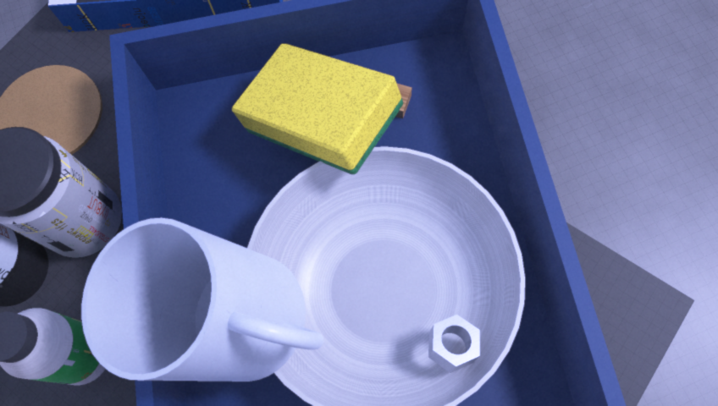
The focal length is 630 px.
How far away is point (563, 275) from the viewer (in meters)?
0.42

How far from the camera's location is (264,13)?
496 millimetres

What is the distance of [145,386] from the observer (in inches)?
15.94

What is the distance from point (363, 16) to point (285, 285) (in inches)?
9.53

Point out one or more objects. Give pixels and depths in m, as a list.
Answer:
- bottle (46, 348): 0.406 m
- bowl (394, 277): 0.490 m
- sponge (319, 106): 0.460 m
- nut (463, 333): 0.444 m

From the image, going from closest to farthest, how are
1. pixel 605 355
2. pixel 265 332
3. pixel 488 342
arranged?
pixel 265 332, pixel 605 355, pixel 488 342

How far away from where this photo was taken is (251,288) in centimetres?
35.8

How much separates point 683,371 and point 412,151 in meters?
0.26

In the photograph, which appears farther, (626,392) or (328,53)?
(328,53)

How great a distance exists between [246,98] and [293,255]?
4.99 inches

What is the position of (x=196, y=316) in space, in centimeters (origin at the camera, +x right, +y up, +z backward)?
(-11.5, -8.0, -44.4)

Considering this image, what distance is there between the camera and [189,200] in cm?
52.4

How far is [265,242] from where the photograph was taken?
0.47 meters

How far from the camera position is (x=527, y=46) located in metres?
0.56

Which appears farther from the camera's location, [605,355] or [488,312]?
[488,312]

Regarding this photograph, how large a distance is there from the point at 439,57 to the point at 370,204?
0.15 m

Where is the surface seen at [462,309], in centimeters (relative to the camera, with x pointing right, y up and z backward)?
(7.8, -8.0, -47.4)

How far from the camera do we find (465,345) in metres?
0.45
